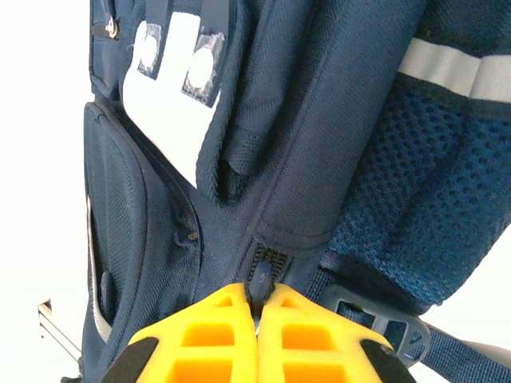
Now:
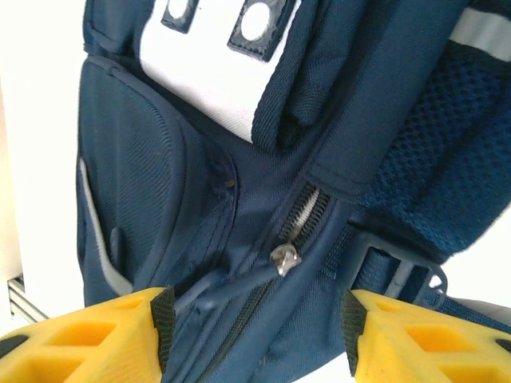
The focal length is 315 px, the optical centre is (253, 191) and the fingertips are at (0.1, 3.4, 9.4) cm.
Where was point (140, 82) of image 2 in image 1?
[120, 130]
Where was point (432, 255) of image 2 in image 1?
[411, 306]
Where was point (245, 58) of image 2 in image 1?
[194, 104]
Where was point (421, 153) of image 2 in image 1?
[388, 196]
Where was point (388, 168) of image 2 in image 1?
[356, 211]
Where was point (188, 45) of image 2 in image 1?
[156, 93]
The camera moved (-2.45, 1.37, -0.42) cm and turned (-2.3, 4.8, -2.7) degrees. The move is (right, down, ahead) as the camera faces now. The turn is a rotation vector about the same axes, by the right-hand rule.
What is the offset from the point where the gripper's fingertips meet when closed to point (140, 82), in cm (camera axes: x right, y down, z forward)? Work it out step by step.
In image 1: (120, 130)
Lens distortion: small
With the camera's turn undone = (120, 130) rotated by (2.3, -4.8, 2.7) degrees = (90, 107)
Shift in x = 90 - 140 = -50 px
Pixels from centre = 90 - 253 = -163 px
Depth = (focal length * move right - pixels from centre * move ahead) / shift = (315 * (-2.45) - (-163) * (-0.42)) / (-50) = (-771.75 - 68.46) / (-50) = -840.21 / (-50) = 16.8 cm
Right of the camera = (x - centre x) * depth / focal length = (140 - 253) * 16.8 / 315 = -6.0 cm
Down from the camera = (y - centre y) * depth / focal length = (82 - 191) * 16.8 / 315 = -5.8 cm
From the fingertips = (right, down, depth) - fingertips = (-6.0, -5.8, 16.8) - (0.1, 3.4, 9.4) = (-6.1, -9.2, 7.4) cm
Between the fingers? no
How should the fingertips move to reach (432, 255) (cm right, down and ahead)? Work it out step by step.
In image 1: (411, 306)
Lens distortion: small
With the camera's turn undone = (411, 306) rotated by (2.3, -4.8, 2.7) degrees = (372, 294)
Shift in x = 372 - 432 = -60 px
Pixels from centre = 372 - 253 = 119 px
Depth = (focal length * move right - pixels from centre * move ahead) / shift = (315 * (-2.45) - 119 * (-0.42)) / (-60) = (-771.75 - (-49.98)) / (-60) = -721.77 / (-60) = 12.0 cm
Right of the camera = (x - centre x) * depth / focal length = (432 - 253) * 12.0 / 315 = 6.8 cm
Down from the camera = (y - centre y) * depth / focal length = (255 - 191) * 12.0 / 315 = 2.4 cm
From the fingertips = (right, down, depth) - fingertips = (6.8, 2.4, 12.0) - (0.1, 3.4, 9.4) = (6.7, -1.0, 2.6) cm
Between the fingers? no
